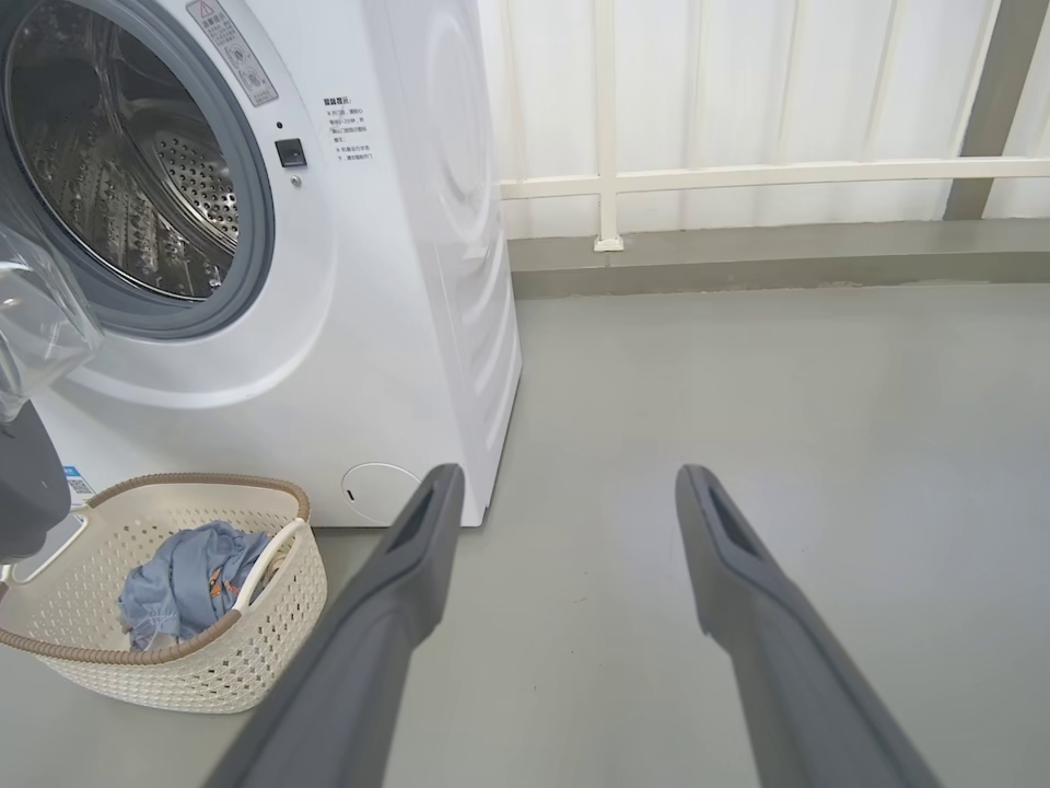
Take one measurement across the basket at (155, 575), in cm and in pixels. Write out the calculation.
True size ≈ 24.6 cm
Opposite edges: (144, 705), (165, 474)
Size in the image = √((165 − 144)² + (705 − 474)²) = 232 px
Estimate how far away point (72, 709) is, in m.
0.53
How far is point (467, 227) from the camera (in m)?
0.61
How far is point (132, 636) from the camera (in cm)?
51.4
